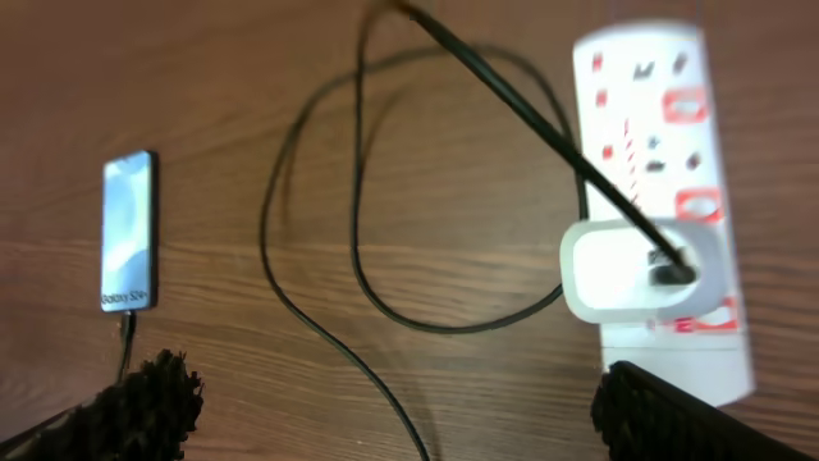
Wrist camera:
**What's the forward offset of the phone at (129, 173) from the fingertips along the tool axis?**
Approx. 13.2 in.

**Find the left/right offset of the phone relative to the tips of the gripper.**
11.3 in left.

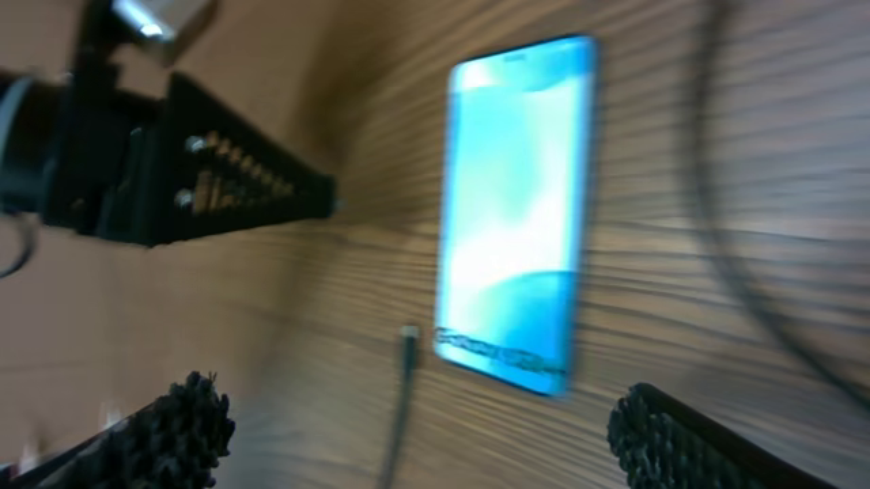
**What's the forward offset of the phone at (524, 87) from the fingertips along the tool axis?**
Approx. 5.5 in.

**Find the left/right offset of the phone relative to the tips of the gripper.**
1.6 in right.

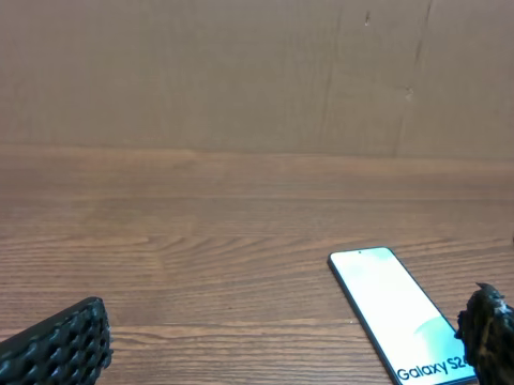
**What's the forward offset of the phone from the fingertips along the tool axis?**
Approx. 5.6 in.

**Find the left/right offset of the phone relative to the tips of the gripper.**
4.5 in right.

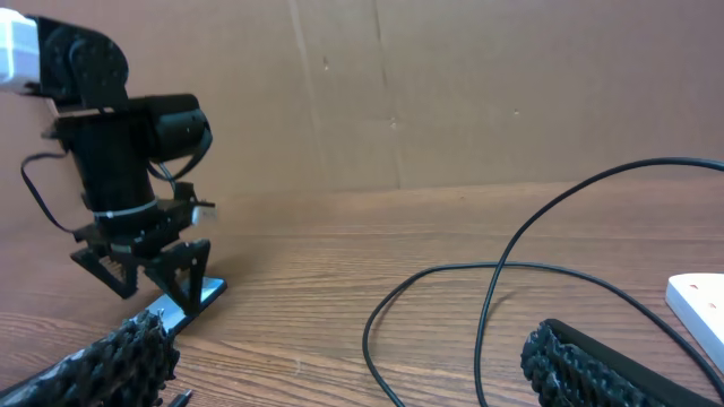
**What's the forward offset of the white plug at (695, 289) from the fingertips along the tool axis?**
Approx. 6.5 in.

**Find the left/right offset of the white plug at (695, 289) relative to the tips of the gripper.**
10.5 in right.

